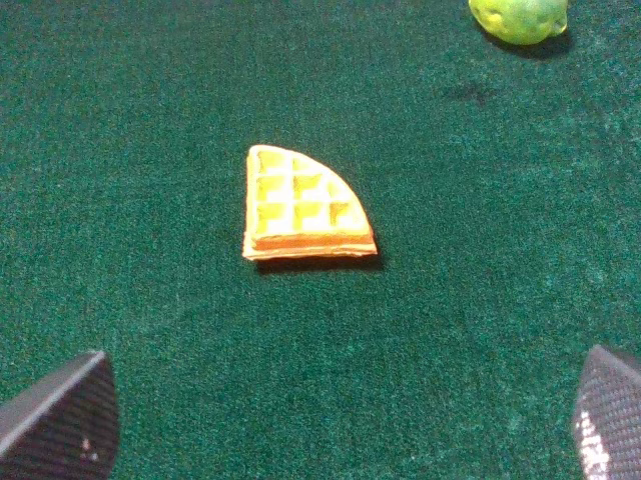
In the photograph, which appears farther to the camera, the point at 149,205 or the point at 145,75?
the point at 145,75

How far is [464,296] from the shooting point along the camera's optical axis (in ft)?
1.31

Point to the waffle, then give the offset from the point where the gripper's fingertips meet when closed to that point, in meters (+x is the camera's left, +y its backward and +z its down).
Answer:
(305,206), offset (0.017, -0.272, -0.055)

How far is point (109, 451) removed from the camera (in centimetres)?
9.0

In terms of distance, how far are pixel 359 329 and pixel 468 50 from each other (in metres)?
0.28

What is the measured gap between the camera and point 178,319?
38.8 cm

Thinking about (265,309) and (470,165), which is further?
(470,165)

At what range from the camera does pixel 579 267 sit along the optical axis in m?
0.41

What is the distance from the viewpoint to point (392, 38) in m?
0.53

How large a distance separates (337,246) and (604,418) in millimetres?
301

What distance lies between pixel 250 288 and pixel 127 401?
303mm

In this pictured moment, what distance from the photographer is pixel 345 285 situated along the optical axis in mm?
402

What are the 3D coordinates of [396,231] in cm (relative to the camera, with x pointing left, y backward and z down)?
(-4.8, -42.4, -0.9)

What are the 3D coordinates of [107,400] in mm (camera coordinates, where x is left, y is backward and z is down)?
(35, -99, 25)

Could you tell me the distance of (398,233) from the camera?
1.390 feet

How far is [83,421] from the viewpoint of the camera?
97 millimetres

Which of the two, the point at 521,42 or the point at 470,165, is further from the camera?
the point at 521,42

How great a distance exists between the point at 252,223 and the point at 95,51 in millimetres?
245
